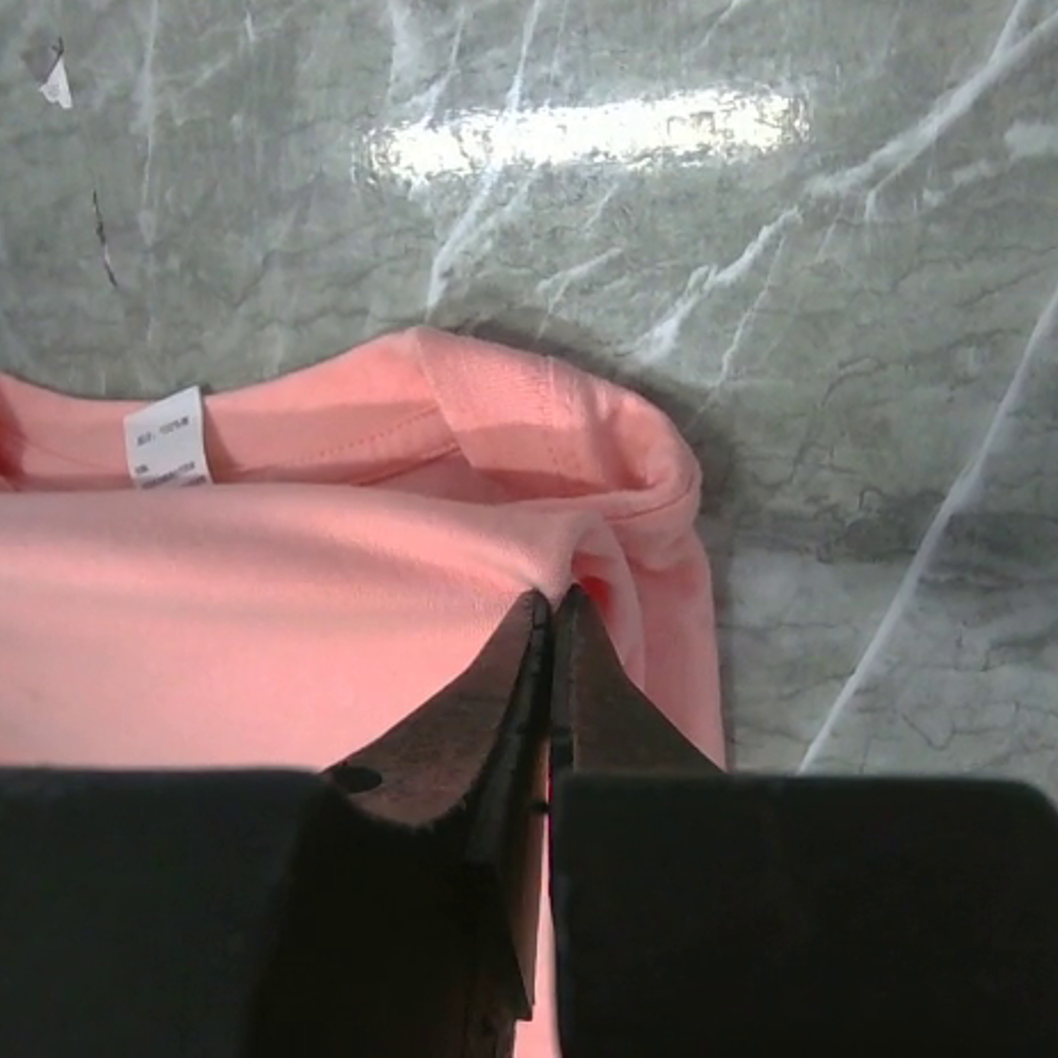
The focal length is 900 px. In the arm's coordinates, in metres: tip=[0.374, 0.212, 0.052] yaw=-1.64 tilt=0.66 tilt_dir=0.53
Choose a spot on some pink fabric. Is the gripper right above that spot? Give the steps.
Pink fabric: at (51, 613)
Spot straight below the gripper: (639, 538)
Gap right in the image ~ -0.127 m
Gap up in the image ~ -0.024 m
Image right, in the arm's axes = (cos(yaw), sin(yaw)) = (cos(-1.64), sin(-1.64)) = (-0.069, -0.998)
Image up, in the arm's axes = (-sin(yaw), cos(yaw)) = (0.998, -0.069)
Move = gap right * image right + gap up * image up = -0.127 * (-0.069, -0.998) + (-0.024) * (0.998, -0.069) = (-0.015, 0.128) m
New position = tip + move = (0.374, 0.212) + (-0.015, 0.128) = (0.359, 0.340) m
Distance to move = sqrt((-0.015)**2 + 0.128**2) = 0.129 m
Lined up (within 0.02 m)? 0.129 >= 0.02, so no
